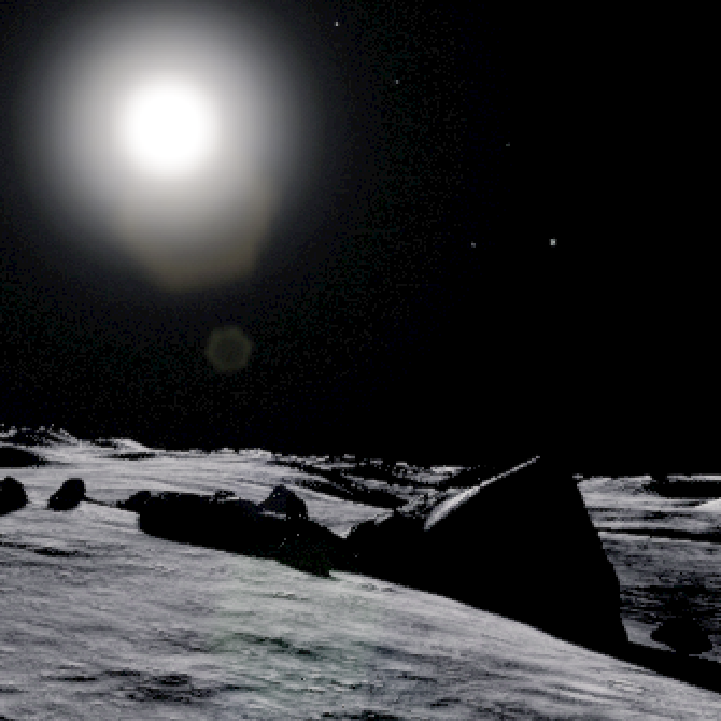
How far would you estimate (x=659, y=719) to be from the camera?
40.6ft

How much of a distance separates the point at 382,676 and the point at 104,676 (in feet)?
16.7

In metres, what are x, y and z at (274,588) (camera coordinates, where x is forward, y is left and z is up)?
(19.56, 2.62, -6.79)

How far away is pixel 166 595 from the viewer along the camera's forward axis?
1681cm

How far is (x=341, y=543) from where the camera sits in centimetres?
3319

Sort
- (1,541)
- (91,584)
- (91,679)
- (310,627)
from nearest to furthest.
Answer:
(91,679) < (310,627) < (91,584) < (1,541)

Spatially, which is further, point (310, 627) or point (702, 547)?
point (702, 547)

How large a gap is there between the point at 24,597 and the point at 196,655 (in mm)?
5563

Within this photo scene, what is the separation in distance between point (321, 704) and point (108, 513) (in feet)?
84.4

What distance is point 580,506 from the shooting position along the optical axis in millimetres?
30136

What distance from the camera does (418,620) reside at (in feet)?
60.6

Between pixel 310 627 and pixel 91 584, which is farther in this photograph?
pixel 91 584

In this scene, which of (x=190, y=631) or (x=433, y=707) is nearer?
(x=433, y=707)

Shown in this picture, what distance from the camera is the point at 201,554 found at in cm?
2358

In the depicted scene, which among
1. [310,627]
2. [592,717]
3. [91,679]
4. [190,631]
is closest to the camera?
[91,679]

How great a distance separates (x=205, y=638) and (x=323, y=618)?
3.87 metres

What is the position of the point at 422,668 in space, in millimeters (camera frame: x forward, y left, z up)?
(13554, -1127, -6150)

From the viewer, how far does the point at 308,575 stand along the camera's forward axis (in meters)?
23.1

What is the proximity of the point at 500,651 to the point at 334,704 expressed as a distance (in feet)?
23.8

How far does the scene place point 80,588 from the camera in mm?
16416

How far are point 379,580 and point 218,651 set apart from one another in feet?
52.9

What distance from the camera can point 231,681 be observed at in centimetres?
1114

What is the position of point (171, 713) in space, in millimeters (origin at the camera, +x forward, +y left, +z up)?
(9388, 2792, -5214)
